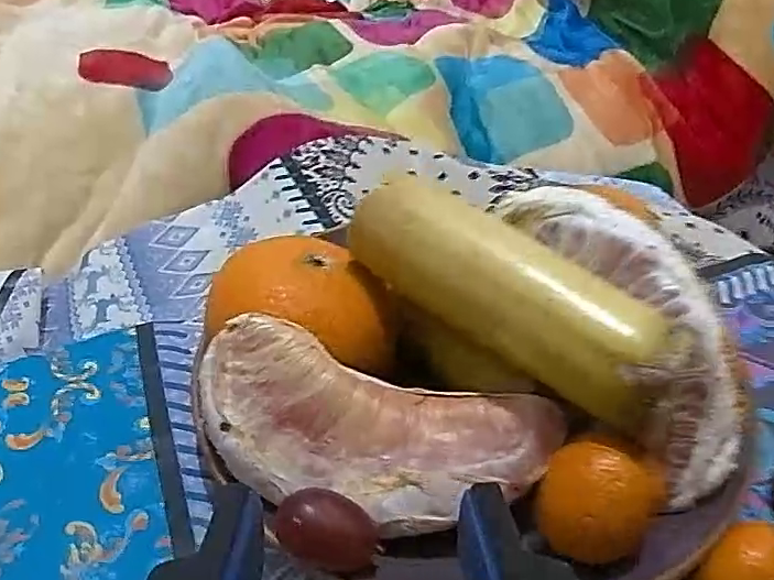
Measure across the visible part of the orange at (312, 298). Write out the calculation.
True size ~ 5.8 cm
Endpoints: (216, 275), (396, 318)
Size in pixels = sqrt((396 - 216)**2 + (318 - 275)**2) = 185 px
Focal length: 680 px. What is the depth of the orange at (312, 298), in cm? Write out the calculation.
Distance from the camera = focal length * true size / size in pixels = 680 * 5.8 / 185 = 21.3 cm
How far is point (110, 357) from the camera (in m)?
0.248
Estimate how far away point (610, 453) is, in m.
0.163
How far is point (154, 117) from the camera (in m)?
0.464
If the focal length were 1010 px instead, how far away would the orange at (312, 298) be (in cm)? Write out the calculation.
Distance from the camera = focal length * true size / size in pixels = 1010 * 5.8 / 185 = 31.7 cm
